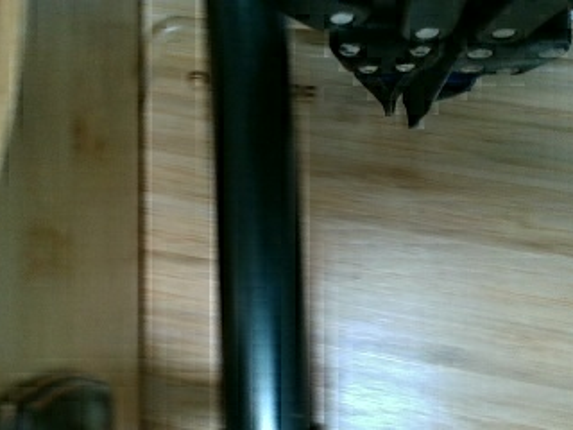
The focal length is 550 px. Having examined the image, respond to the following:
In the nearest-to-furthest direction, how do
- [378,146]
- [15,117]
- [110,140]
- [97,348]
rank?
[15,117]
[97,348]
[110,140]
[378,146]

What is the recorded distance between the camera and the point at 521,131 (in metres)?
0.198

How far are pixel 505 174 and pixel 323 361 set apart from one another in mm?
92

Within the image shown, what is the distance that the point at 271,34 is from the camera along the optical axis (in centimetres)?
13.7

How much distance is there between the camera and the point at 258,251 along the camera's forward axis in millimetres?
127

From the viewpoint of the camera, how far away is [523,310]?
0.613 ft

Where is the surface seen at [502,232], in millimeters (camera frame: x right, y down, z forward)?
(75, 6, 192)

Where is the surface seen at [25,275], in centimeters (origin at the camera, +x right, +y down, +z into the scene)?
(-5.7, 1.3, 12.3)

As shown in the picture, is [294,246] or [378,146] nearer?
[294,246]

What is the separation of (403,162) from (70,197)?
114 mm

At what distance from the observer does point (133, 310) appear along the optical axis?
18.7 centimetres

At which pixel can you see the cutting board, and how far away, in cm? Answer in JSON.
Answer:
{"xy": [482, 260], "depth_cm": 19.1}

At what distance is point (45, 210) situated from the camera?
0.134 metres

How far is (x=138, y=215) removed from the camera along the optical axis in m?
0.197

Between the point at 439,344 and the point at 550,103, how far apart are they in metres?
0.096

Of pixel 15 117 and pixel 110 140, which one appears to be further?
pixel 110 140

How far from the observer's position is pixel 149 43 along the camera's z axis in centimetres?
21.6

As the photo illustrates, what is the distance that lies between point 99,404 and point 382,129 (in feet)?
0.428
